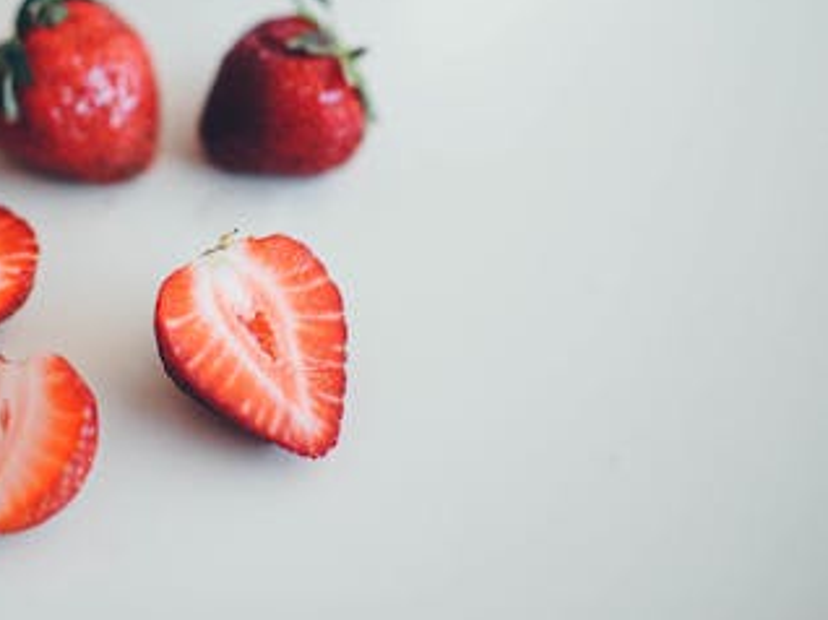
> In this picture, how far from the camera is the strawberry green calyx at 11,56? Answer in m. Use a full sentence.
In camera coordinates, the strawberry green calyx at 11,56 has a depth of 0.412 metres.
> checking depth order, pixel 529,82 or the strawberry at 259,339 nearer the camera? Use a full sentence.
Checking pixel 529,82 against the strawberry at 259,339, the one with less depth is the strawberry at 259,339.
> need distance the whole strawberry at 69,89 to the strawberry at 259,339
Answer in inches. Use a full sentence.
The whole strawberry at 69,89 and the strawberry at 259,339 are 2.2 inches apart.
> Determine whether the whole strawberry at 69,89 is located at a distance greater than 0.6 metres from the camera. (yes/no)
No
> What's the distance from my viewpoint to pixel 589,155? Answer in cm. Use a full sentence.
The range from the camera to pixel 589,155 is 43.8 centimetres.
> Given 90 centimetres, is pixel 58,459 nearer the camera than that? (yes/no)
Yes
